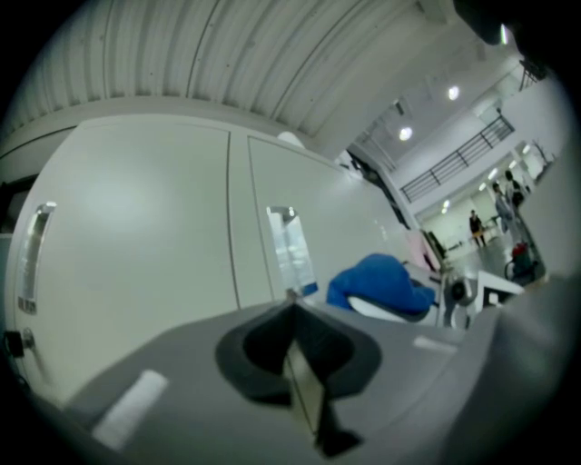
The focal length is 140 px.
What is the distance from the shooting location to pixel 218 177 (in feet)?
0.460

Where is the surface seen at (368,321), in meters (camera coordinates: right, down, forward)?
(0.043, 0.050, 0.063)

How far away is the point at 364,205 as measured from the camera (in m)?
0.323

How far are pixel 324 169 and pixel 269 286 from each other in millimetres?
270

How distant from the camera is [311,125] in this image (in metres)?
1.172

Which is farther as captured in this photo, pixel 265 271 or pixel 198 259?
pixel 265 271

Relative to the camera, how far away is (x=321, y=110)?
102.9 cm

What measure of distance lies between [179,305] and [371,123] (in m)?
1.566

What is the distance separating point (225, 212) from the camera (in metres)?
0.129

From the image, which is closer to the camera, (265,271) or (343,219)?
(265,271)

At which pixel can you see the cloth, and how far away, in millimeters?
(377, 281), 116 millimeters

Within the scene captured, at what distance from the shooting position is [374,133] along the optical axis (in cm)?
317.0

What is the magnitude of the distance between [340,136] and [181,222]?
1447mm

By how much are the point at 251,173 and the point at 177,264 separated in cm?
13.5

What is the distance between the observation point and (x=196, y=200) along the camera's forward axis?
0.117m

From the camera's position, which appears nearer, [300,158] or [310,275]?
[310,275]

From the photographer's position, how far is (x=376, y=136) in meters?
3.266

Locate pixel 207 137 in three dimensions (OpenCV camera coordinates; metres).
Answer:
(-0.120, -0.136, 0.155)
